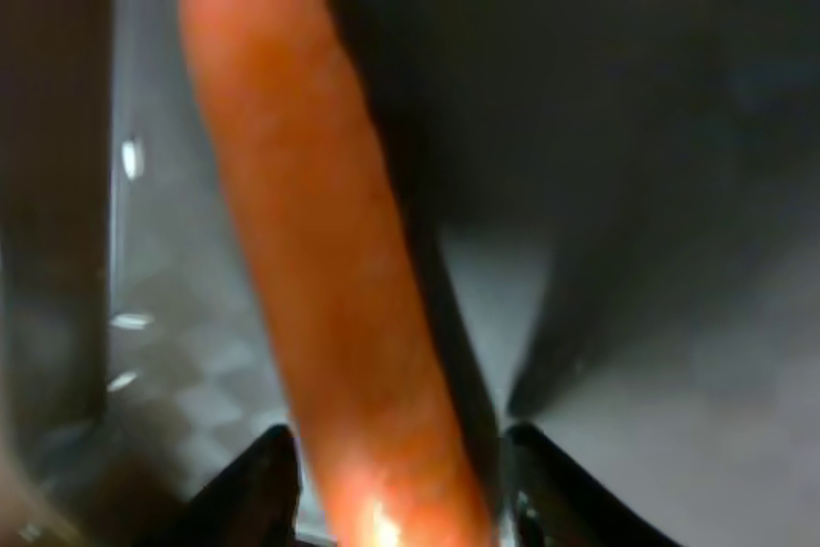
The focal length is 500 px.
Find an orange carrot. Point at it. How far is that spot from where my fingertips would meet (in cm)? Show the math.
Where the fingertips would meet: pixel (396, 448), depth ≈ 9.5 cm
Orange carrot: pixel (322, 260), depth ≈ 6.8 cm
Ahead = object depth - fingertip depth = 6.8 - 9.5 = -2.7 cm
Right of the fingertips ≈ -1.0 cm
Down from the fingertips ≈ -3.6 cm
Straight-line distance = √(ahead² + right² + down²) = √((-2.7)² + (-1.0)² + (-3.6)²) = 4.6 cm
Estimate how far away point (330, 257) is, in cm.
6.8
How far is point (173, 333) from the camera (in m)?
0.101
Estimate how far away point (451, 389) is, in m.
0.100
